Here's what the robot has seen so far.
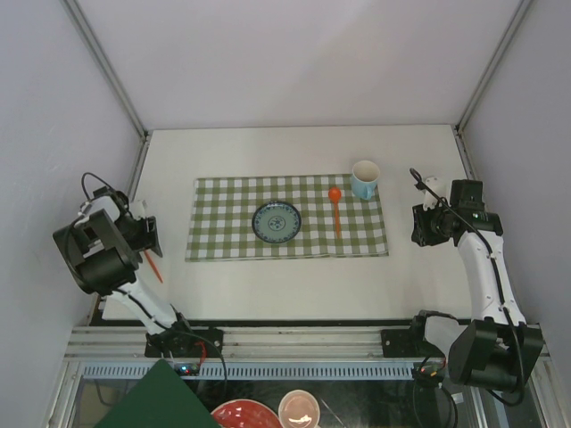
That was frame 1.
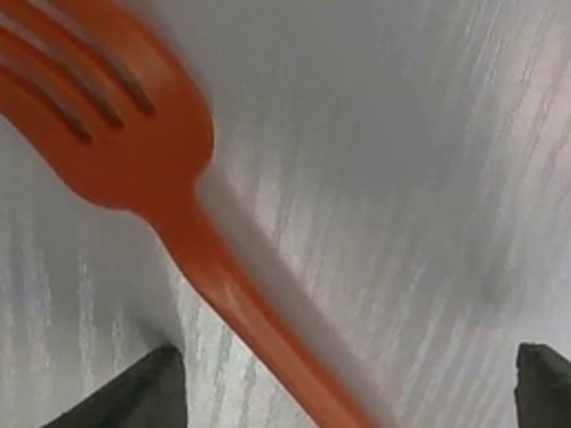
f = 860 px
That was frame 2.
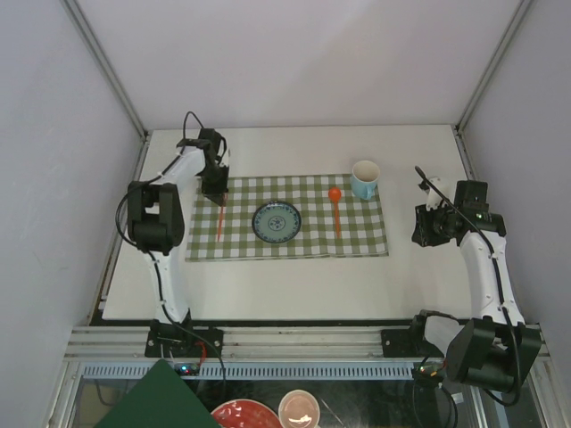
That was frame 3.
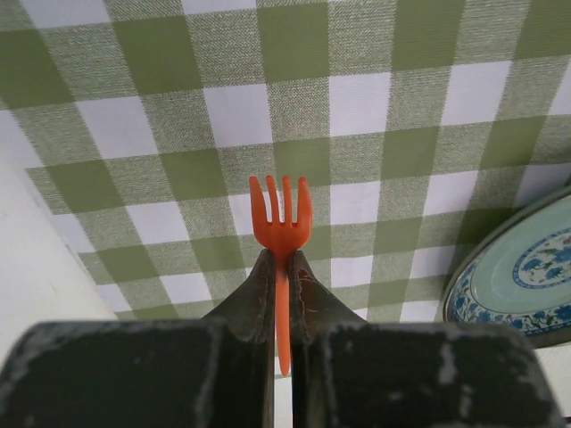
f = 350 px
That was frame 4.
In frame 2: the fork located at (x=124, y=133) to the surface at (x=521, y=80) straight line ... 5cm
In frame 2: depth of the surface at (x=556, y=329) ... 15cm
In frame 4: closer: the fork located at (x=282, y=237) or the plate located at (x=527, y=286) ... the fork
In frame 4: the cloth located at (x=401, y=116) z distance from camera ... 14cm
